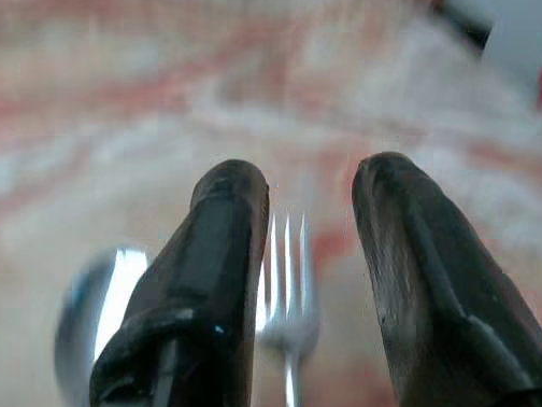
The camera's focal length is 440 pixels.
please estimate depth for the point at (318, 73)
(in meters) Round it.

Roughly 0.34 meters.

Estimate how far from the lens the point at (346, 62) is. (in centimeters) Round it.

I'd estimate 36 centimeters.

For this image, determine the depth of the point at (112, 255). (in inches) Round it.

I'd say 7 inches.

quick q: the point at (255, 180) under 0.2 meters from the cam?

Yes

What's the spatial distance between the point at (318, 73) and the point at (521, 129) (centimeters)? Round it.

My estimate is 15 centimeters.

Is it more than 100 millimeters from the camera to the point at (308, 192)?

Yes

